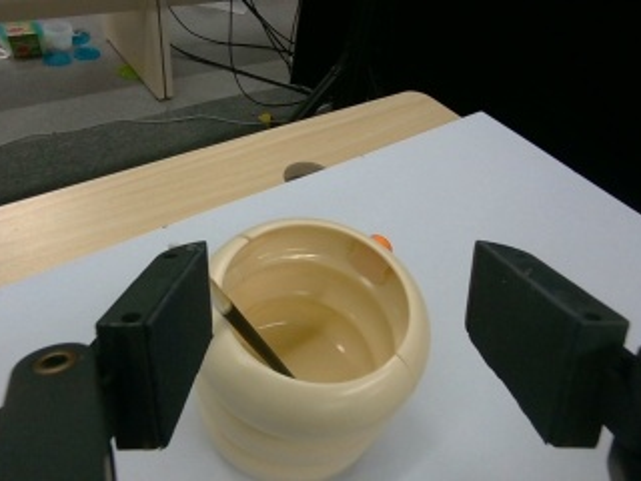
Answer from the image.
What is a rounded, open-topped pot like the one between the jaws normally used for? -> Holding things inside it
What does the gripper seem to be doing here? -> It seems to be lined up to grasp the cream-coloured pot or something in it.
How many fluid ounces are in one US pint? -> 16 fluid ounces
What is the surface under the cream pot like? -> A flat, pale white surface
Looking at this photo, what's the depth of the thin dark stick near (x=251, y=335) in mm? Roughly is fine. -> 161 millimeters
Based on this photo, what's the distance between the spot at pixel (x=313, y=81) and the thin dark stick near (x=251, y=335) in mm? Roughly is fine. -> 1448 millimeters
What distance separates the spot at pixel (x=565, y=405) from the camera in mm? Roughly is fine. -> 73 millimeters
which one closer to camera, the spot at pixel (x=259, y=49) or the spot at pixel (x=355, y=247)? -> the spot at pixel (x=355, y=247)
